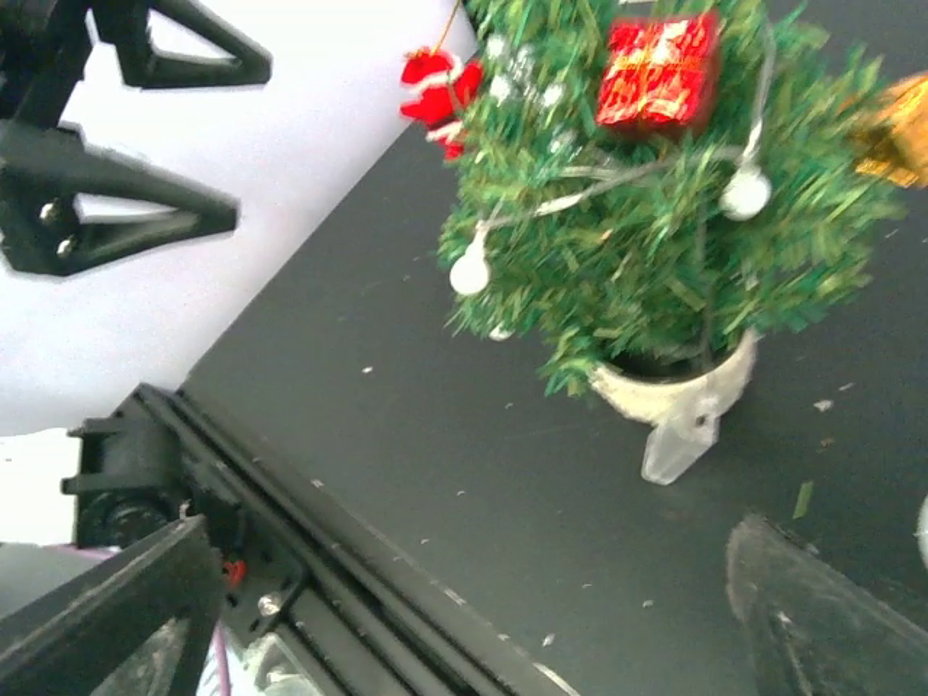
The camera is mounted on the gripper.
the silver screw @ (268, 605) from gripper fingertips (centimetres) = 38.5
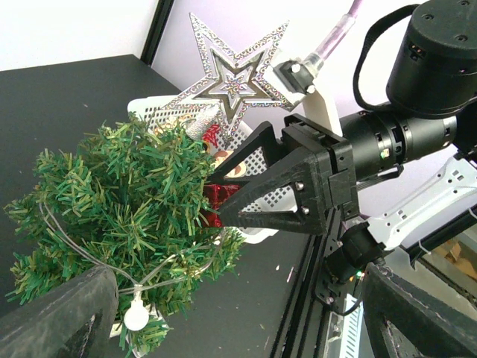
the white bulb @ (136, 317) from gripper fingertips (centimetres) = 12.6
